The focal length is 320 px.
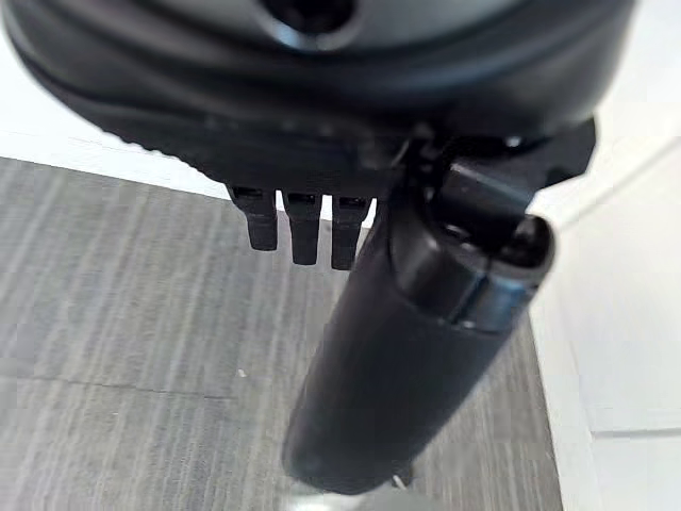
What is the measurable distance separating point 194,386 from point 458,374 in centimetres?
66.0

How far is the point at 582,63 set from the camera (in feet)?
0.139

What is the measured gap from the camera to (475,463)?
66.4 centimetres

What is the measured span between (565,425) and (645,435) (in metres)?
0.177

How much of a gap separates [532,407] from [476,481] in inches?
8.52

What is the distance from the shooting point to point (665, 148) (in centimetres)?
54.1

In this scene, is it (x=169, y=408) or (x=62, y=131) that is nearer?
(x=169, y=408)

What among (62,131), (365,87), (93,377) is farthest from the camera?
(62,131)

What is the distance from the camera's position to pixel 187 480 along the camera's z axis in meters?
0.549

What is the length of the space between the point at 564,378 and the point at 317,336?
1.783 feet

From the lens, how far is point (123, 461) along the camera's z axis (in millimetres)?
541

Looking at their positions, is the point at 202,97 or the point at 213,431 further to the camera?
the point at 213,431

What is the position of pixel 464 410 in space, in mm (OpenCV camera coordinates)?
(239, 312, 704)

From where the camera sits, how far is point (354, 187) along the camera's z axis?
7.4 centimetres

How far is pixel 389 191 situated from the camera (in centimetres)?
7.0

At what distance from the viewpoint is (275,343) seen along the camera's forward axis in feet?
2.202

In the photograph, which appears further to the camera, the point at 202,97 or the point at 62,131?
the point at 62,131

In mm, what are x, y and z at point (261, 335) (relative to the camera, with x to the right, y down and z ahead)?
(-193, 143, 671)

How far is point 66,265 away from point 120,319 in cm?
16.1

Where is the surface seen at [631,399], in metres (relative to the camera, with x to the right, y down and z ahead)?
(0.474, 0.228, 0.552)

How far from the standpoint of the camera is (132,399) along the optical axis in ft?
1.900

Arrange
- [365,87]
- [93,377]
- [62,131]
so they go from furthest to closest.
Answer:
[62,131]
[93,377]
[365,87]

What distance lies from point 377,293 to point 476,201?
25mm
